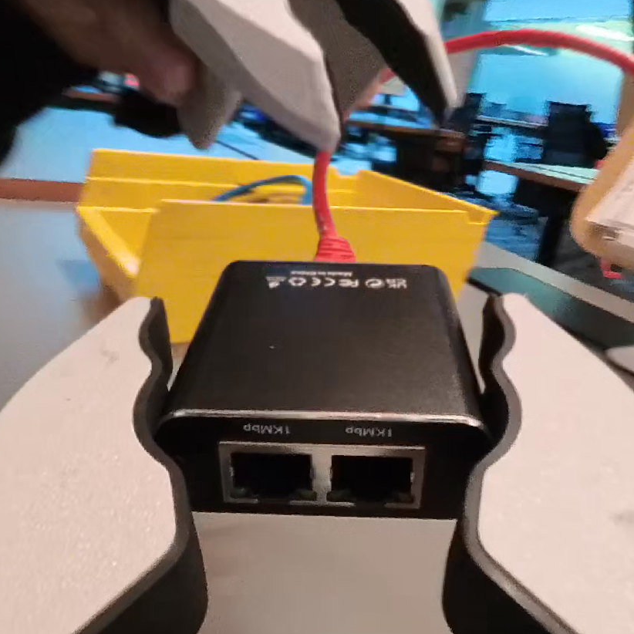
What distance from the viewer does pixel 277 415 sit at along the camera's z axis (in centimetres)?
9.3

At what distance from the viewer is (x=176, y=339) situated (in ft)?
1.407

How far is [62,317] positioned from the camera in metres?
0.451

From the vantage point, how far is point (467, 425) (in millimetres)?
93

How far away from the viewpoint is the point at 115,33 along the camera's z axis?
0.728 feet
